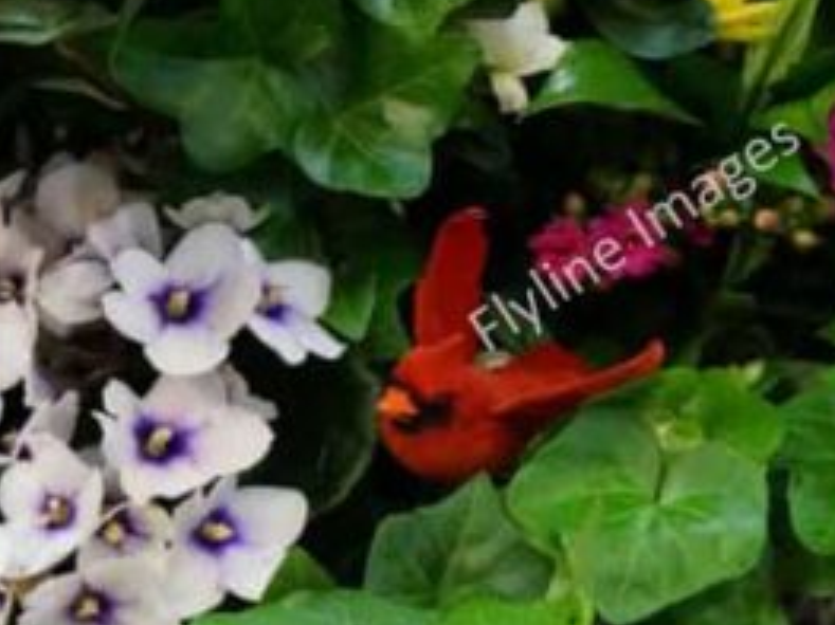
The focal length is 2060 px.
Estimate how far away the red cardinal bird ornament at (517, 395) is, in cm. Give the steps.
Edges: (443, 221), (650, 374)
Physical size ≈ 6.7 cm
Size in the image = sqrt((650 - 443)^2 + (374 - 221)^2) = 257 px
Distance from the camera = focal length * physical size / size in the image = 2060 * 6.7 / 257 = 53.7 cm
